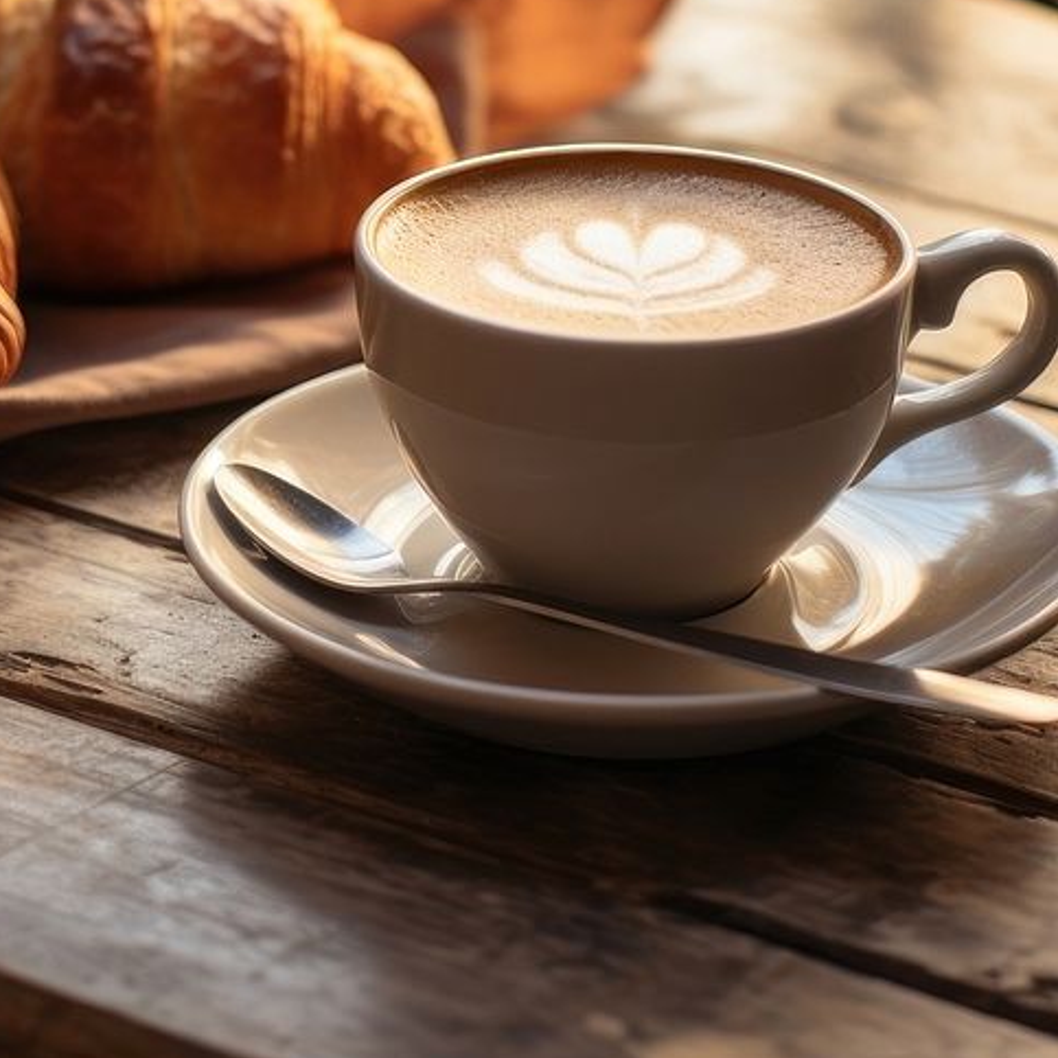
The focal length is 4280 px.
- depth check: the golden croissant located at (167,108) vs the white saucer located at (610,697), which is farther
a. the golden croissant b. the white saucer
- a
- camera to the white coffee cup located at (660,360) distance pls
a. 66.0 cm b. 104.7 cm
- a
- Roughly how far is the surface at (824,115) from the white coffee cup located at (660,360) in the actual scene?
a. 17.4 cm b. 31.7 cm
- b
- Judging from the image, how far is the metal spoon located at (384,572) from the golden croissant located at (167,108)?
a. 16.1 cm b. 10.5 cm
- a
- At what distance from the camera does the metal spoon located at (384,572) appear?
a. 34.9 cm b. 71.0 cm
- b
- Guess how far the surface at (610,548) is from the lens.
a. 68.0 cm b. 117.2 cm c. 202.1 cm d. 39.5 cm
- a
- Which is at less depth: the surface at (824,115) or the surface at (585,480)?
a. the surface at (585,480) b. the surface at (824,115)
- a
